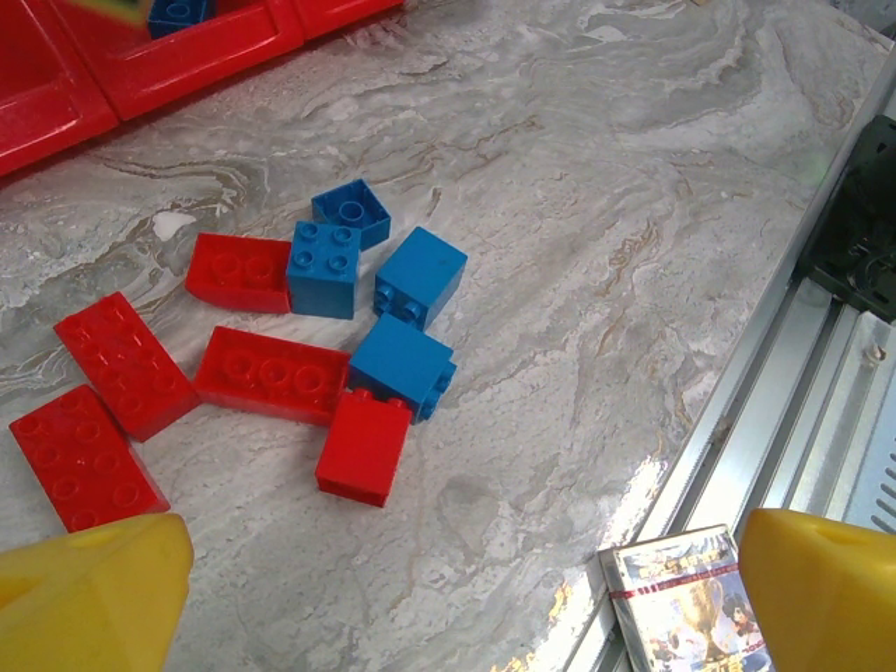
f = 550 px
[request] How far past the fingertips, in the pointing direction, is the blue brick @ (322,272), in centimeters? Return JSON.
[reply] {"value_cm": 17.6}
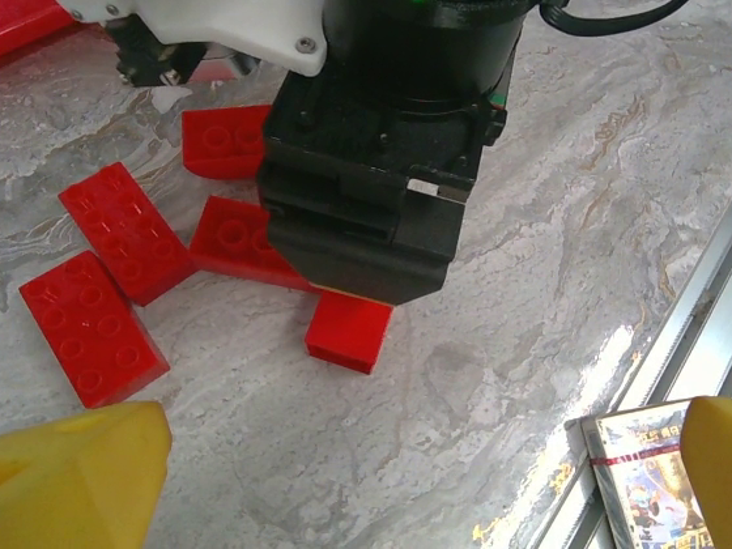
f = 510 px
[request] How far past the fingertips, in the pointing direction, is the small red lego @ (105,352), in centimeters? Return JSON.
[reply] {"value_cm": 10.2}
